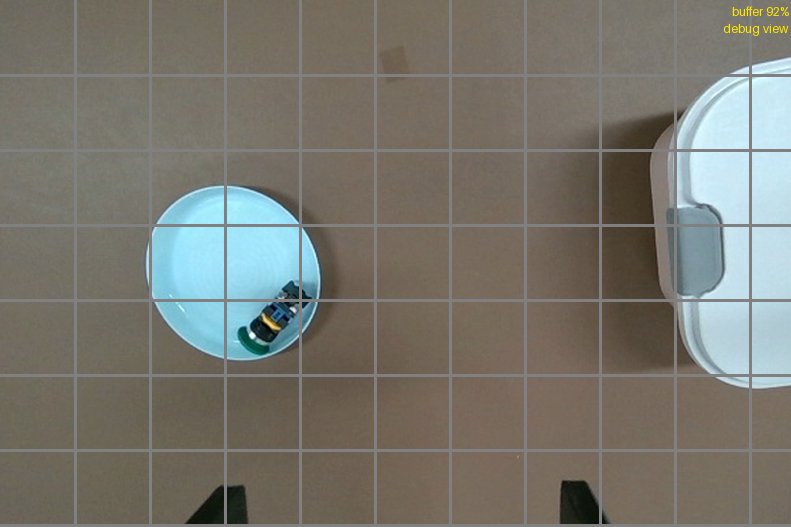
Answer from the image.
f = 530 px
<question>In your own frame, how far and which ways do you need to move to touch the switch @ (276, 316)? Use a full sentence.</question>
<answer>My fingers reach the switch @ (276, 316) once I move 15.6 centimetres left, 0.4 centimetres up and 37.5 centimetres forward.</answer>
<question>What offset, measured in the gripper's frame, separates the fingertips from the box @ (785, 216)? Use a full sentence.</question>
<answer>Relative to the jaws and in their own frame, the box @ (785, 216) is 25.4 centimetres right, 9.7 centimetres up and 21.9 centimetres forward.</answer>
